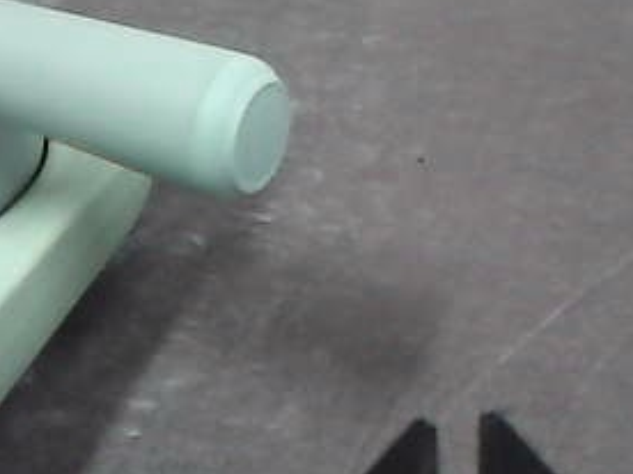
**Question:** Which is further into the scene, the spot at pixel (299,319) or the spot at pixel (8,42)?
**Answer:** spot at pixel (299,319)

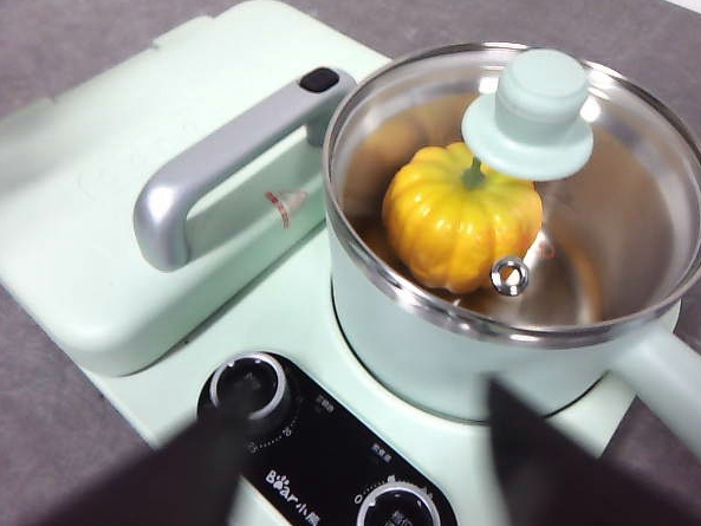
**Question:** Which is further into the scene, the lid located at (534,161) or the spot at pixel (320,123)?
**Answer:** spot at pixel (320,123)

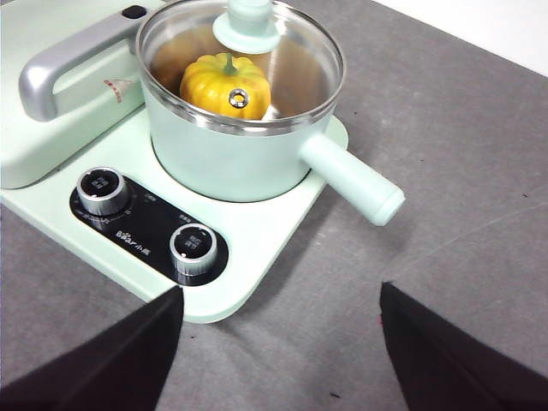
**Question:** Which is further into the scene, the spot at pixel (398,101) or the spot at pixel (297,37)?
**Answer:** spot at pixel (398,101)

